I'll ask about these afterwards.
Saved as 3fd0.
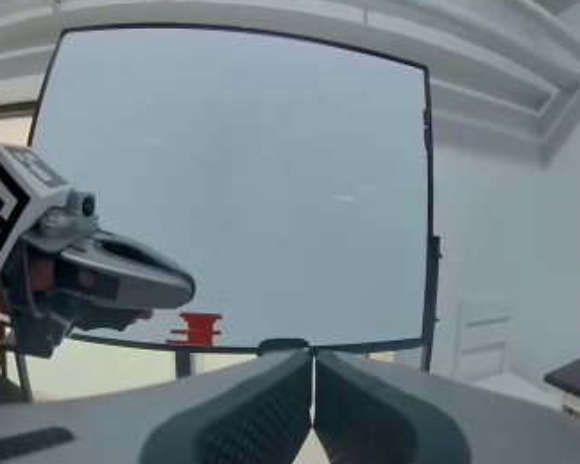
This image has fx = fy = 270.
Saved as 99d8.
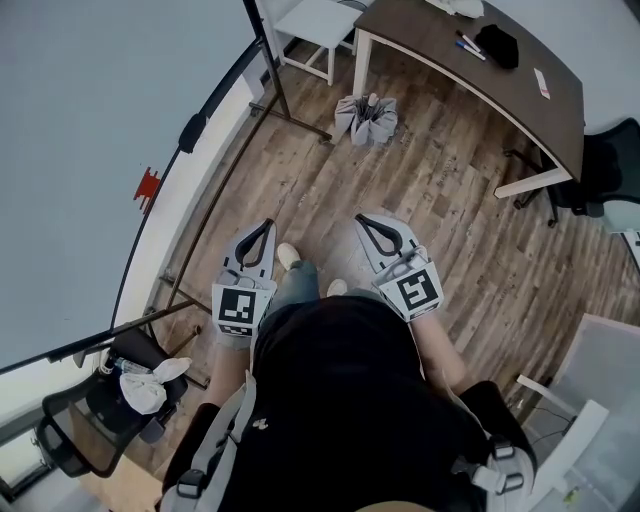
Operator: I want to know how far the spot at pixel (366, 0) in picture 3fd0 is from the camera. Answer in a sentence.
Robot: The depth at the spot at pixel (366, 0) in picture 3fd0 is 80.0 centimetres.
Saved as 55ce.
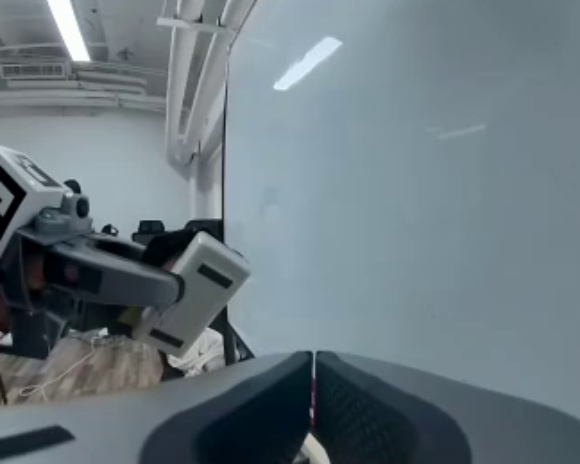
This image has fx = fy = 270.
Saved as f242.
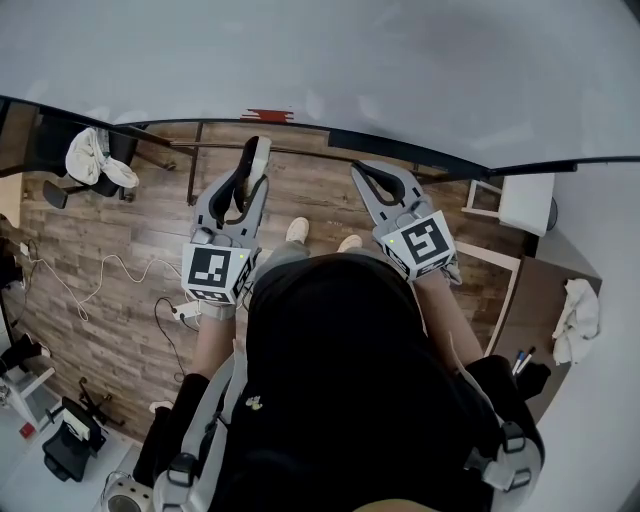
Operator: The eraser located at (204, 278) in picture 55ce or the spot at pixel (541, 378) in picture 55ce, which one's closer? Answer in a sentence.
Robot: Between the eraser located at (204, 278) in picture 55ce and the spot at pixel (541, 378) in picture 55ce, the nearer to the camera turns out to be the spot at pixel (541, 378) in picture 55ce.
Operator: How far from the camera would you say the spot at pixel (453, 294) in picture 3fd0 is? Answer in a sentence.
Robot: The z-distance from the camera to the spot at pixel (453, 294) in picture 3fd0 is 114.9 centimetres.
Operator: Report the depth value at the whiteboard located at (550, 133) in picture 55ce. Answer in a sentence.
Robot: Measured from the camera, the whiteboard located at (550, 133) in picture 55ce is 11.1 centimetres away.
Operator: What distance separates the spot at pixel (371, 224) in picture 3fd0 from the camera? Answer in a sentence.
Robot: The spot at pixel (371, 224) in picture 3fd0 is at a depth of 73.7 centimetres.
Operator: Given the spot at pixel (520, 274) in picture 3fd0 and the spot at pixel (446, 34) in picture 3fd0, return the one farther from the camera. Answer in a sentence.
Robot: As for the spot at pixel (520, 274) in picture 3fd0 and the spot at pixel (446, 34) in picture 3fd0, the farther away is the spot at pixel (520, 274) in picture 3fd0.
